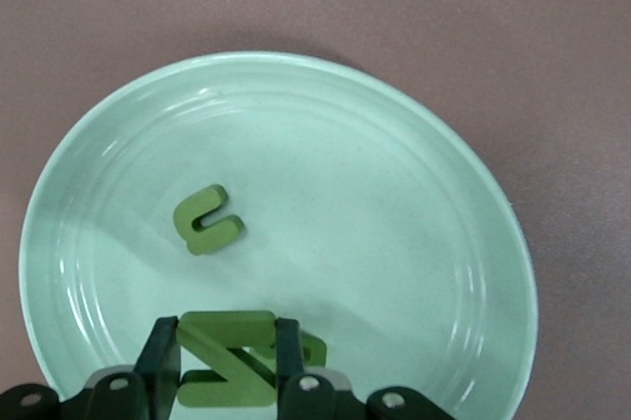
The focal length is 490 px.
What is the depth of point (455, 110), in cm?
17.9
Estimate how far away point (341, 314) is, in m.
0.201
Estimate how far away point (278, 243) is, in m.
0.199
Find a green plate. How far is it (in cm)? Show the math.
Position in the image: (380, 238)
Edges: (28, 209), (530, 263)
Size in the image = sqrt((530 - 28)^2 + (263 - 209)^2) = 505 px
True size ≈ 18.4 cm
Distance from the camera = focal length * true size / size in the image = 490 * 18.4 / 505 = 17.9 cm
